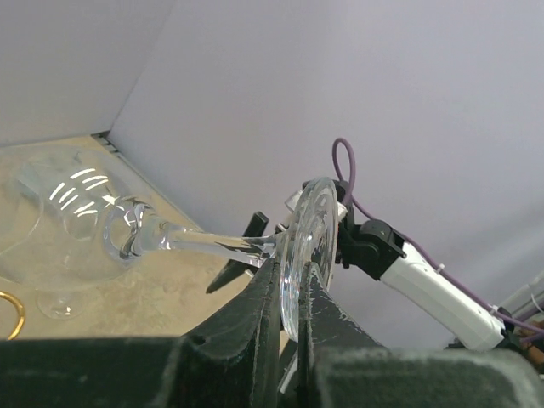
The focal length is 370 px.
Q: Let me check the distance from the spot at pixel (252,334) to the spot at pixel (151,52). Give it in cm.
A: Approx. 98.1 cm.
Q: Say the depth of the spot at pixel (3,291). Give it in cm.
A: Approx. 58.5 cm.
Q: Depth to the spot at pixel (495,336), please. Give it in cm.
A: Approx. 46.6 cm.
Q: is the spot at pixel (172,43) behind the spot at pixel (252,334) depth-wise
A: Yep.
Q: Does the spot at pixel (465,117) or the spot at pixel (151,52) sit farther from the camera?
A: The spot at pixel (151,52).
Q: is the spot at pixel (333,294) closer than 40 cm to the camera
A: Nope.
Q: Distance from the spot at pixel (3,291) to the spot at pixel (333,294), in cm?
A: Approx. 65.5 cm.
